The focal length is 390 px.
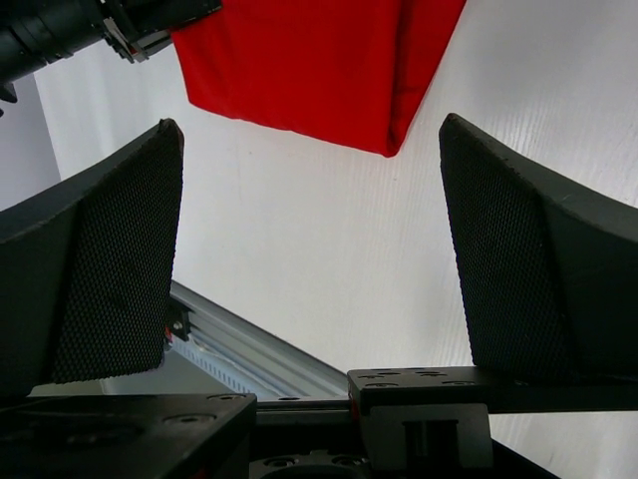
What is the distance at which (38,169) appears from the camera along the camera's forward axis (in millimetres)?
721

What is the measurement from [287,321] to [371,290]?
113 mm

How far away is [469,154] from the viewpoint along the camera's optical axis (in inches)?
4.16

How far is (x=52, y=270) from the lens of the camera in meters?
0.071

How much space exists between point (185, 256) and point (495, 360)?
50.9cm

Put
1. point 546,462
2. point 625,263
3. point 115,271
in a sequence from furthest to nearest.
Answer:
point 546,462, point 115,271, point 625,263

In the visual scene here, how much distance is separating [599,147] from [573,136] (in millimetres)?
19

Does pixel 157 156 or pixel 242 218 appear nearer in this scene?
pixel 157 156

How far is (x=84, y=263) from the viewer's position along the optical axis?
0.079 meters

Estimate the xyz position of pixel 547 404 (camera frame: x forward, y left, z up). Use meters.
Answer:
(0.072, -0.044, -0.032)

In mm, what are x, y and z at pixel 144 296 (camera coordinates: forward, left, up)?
(98, 46, -16)

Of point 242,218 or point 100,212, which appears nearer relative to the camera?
point 100,212

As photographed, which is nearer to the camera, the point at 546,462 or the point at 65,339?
the point at 65,339

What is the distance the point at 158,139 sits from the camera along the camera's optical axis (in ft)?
0.344

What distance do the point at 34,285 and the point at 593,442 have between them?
341 millimetres

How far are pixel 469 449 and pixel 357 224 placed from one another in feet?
1.029

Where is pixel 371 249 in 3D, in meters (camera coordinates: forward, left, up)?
(0.372, -0.048, -0.013)

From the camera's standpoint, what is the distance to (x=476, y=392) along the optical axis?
0.246ft

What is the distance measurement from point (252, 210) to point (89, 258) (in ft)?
1.288

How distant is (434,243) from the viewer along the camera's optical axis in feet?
1.105

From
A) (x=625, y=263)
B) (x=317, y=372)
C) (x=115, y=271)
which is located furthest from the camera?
(x=317, y=372)

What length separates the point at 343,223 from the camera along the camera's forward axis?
0.392 metres

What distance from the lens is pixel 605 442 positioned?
0.259m
